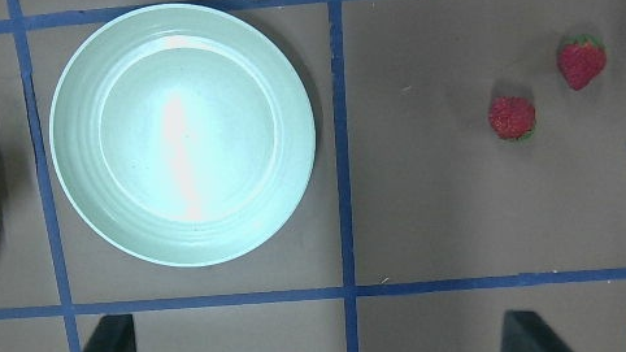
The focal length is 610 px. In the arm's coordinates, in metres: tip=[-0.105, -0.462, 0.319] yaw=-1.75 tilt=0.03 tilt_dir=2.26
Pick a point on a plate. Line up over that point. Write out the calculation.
Plate: at (183, 133)
Where the gripper would land: (305, 138)
Error right in the image ≈ -0.093 m
Error up in the image ≈ 0.003 m
Image right, in the arm's axes = (cos(yaw), sin(yaw)) = (cos(-1.75), sin(-1.75)) = (-0.178, -0.984)
Image up, in the arm's axes = (-sin(yaw), cos(yaw)) = (0.984, -0.178)
Move = error right × image right + error up × image up = -0.093 × (-0.178, -0.984) + 0.003 × (0.984, -0.178) = (0.020, 0.091) m
Target = tip + move = (-0.105, -0.462) + (0.020, 0.091) = (-0.085, -0.371) m
Distance to move = √(0.020² + 0.091²) = 0.093 m
Lined up before the move (within 0.02 m)? 0.093 ≥ 0.02, so no
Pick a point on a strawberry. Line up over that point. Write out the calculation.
Strawberry: at (582, 56)
Where the gripper would land: (305, 138)
Error right in the image ≈ 0.193 m
Error up in the image ≈ 0.057 m
Image right, in the arm's axes = (cos(yaw), sin(yaw)) = (cos(-1.75), sin(-1.75)) = (-0.178, -0.984)
Image up, in the arm's axes = (-sin(yaw), cos(yaw)) = (0.984, -0.178)
Move = error right × image right + error up × image up = 0.193 × (-0.178, -0.984) + 0.057 × (0.984, -0.178) = (0.022, -0.200) m
Target = tip + move = (-0.105, -0.462) + (0.022, -0.200) = (-0.083, -0.662) m
Distance to move = √(0.022² + (-0.200)²) = 0.201 m
Lined up before the move (within 0.02 m)? 0.201 ≥ 0.02, so no
